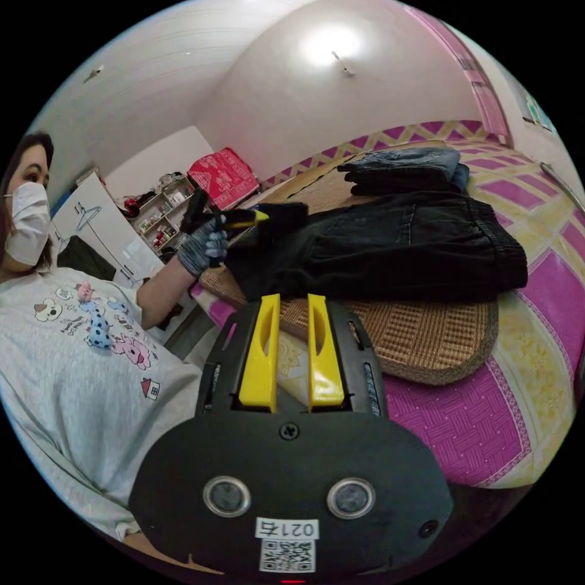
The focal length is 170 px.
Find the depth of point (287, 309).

27.9 centimeters

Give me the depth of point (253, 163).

273.9 centimeters

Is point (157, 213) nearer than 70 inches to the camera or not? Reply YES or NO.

NO

